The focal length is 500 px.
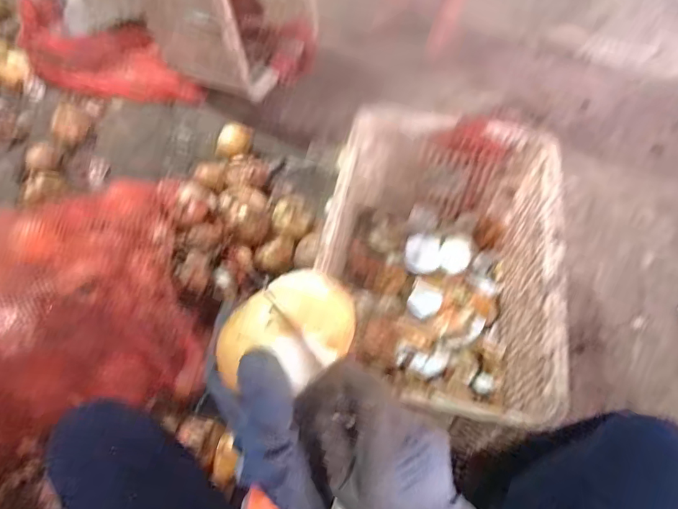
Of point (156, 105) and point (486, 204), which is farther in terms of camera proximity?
point (156, 105)

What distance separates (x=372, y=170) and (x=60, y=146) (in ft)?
2.483

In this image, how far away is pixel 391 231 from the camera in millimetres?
1088

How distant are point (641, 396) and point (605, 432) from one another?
478 mm

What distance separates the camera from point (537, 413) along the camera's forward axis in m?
0.673

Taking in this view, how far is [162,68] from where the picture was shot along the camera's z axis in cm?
133.4

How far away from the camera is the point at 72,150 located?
46.74 inches

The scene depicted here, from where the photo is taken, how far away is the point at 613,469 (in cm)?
49.1

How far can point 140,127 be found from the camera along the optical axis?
4.175 ft

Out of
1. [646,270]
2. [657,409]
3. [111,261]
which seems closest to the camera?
[111,261]

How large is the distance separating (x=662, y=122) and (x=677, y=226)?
13.66 inches

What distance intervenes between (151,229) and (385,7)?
860mm

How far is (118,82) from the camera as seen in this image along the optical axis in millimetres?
1329

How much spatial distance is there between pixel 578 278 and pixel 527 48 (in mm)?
823

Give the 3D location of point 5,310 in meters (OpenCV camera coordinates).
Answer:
(-0.434, 0.073, 0.646)

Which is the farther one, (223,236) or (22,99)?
(22,99)

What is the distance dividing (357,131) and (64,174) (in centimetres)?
72.0

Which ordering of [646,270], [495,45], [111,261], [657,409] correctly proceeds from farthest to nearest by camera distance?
[495,45]
[646,270]
[657,409]
[111,261]

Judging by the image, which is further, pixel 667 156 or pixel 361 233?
pixel 667 156

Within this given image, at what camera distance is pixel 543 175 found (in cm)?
83.4

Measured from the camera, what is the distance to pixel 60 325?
678mm

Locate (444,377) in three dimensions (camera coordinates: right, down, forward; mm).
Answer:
(179, 209, 844)

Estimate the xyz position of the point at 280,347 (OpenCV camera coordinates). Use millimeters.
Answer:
(-35, 56, 298)
